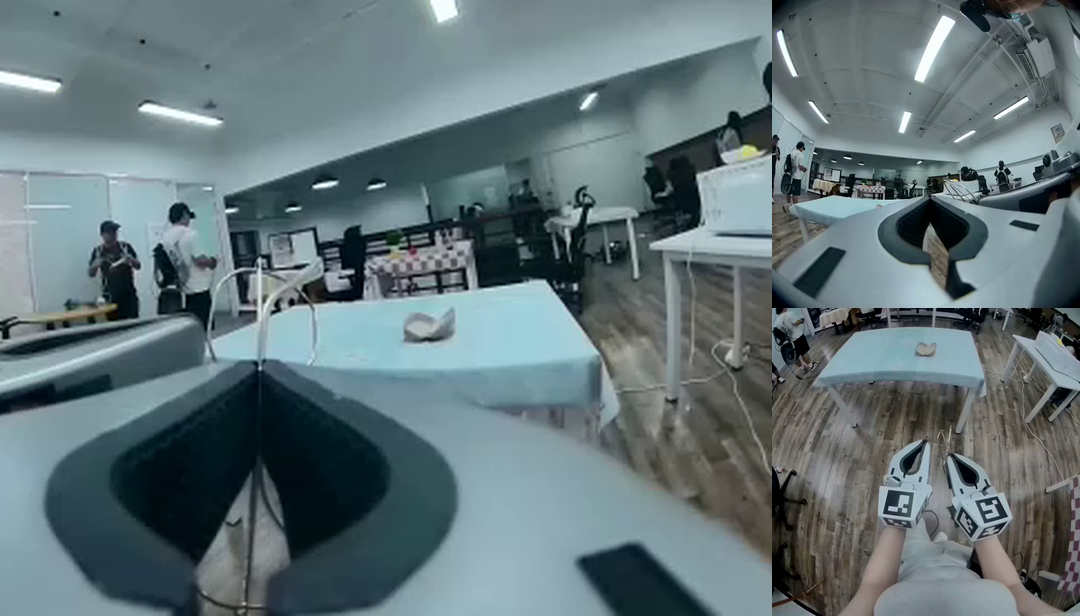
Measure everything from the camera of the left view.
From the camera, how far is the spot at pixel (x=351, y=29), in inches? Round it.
about 129 in
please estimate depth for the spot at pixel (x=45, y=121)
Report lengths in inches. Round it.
about 82 in
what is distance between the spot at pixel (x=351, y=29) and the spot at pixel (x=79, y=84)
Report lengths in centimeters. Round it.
about 361 cm
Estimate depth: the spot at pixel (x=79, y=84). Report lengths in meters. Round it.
about 2.26 m
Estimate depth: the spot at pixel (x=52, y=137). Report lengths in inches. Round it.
about 87 in
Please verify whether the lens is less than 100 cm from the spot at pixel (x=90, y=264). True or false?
false
